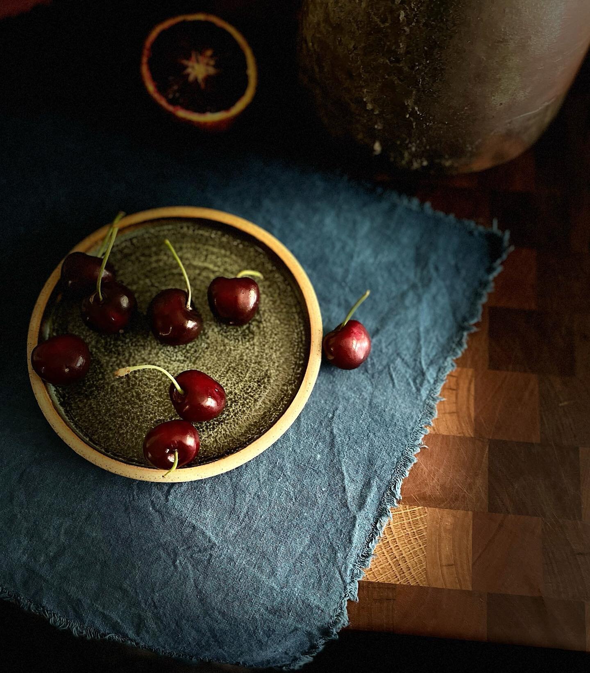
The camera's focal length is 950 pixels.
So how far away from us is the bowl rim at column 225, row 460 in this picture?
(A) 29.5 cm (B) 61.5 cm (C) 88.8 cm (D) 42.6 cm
D
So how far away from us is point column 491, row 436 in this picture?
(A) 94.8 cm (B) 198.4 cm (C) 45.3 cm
C
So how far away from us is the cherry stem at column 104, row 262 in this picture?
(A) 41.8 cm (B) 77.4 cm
A
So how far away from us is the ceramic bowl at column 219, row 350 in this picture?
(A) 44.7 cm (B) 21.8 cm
A
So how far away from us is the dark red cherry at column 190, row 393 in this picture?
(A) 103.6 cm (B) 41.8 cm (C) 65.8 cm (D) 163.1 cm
B
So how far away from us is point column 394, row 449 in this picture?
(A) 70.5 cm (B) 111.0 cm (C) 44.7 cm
C
